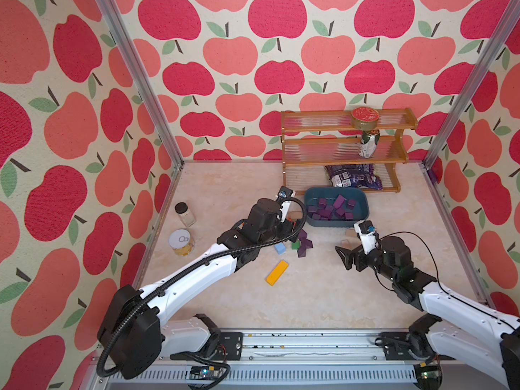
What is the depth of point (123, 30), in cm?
81.4
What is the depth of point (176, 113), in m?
1.07
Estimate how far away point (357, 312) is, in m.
0.82
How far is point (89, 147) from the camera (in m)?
0.71
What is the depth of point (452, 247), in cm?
96.4
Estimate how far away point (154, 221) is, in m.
1.07
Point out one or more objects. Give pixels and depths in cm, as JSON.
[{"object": "small green white bottle", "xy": [369, 140], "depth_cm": 96.0}, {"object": "purple snack bag", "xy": [340, 175], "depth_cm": 108.6}, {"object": "red lidded tin can", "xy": [366, 118], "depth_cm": 90.5}, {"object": "wooden three-tier shelf", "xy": [321, 149], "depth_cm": 121.1}, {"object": "glass jar black lid", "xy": [182, 208], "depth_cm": 94.4}, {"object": "yellow long block", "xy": [280, 268], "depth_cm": 90.3}]
